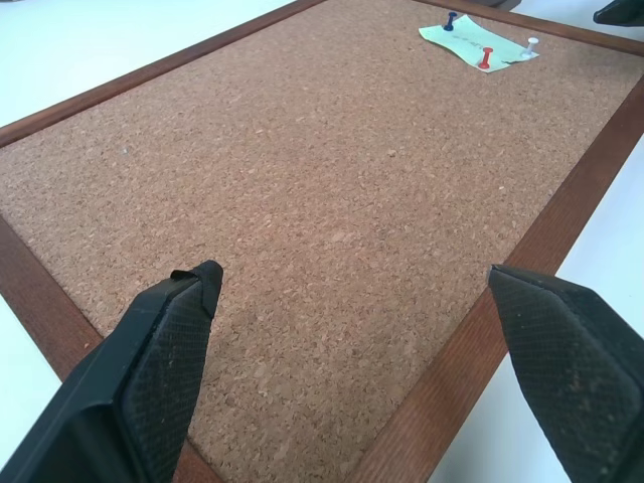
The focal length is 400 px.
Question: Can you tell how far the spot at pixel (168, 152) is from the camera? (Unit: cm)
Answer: Maybe 22.2 centimetres.

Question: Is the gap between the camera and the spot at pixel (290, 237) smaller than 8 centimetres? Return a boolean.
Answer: False

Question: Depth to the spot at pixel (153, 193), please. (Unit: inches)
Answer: Around 7.9 inches.

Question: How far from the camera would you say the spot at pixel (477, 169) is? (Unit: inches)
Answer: Roughly 7.9 inches from the viewpoint.

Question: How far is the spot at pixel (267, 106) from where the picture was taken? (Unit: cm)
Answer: The spot at pixel (267, 106) sits about 24.8 centimetres away.

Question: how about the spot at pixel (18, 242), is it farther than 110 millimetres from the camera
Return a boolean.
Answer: True

